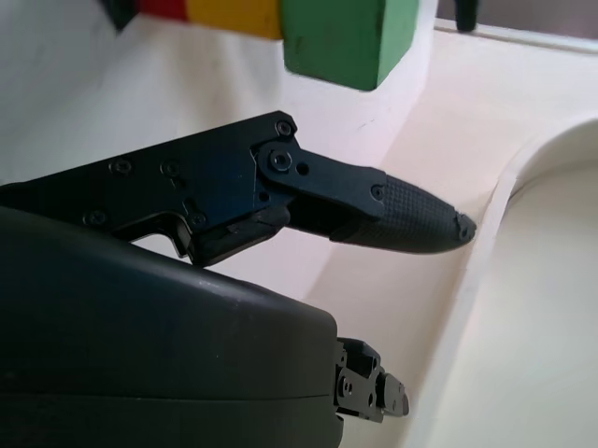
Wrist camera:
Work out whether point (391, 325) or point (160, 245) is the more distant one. Point (391, 325), by depth.
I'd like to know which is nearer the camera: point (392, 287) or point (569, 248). Point (392, 287) is closer.
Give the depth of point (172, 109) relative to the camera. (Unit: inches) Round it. Close to 10in.
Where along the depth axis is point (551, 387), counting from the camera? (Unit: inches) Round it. The depth is 28in.
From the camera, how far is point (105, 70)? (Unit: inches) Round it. That's 8in.
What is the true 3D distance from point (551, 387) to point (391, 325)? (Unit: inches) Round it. About 13in, straight-line.
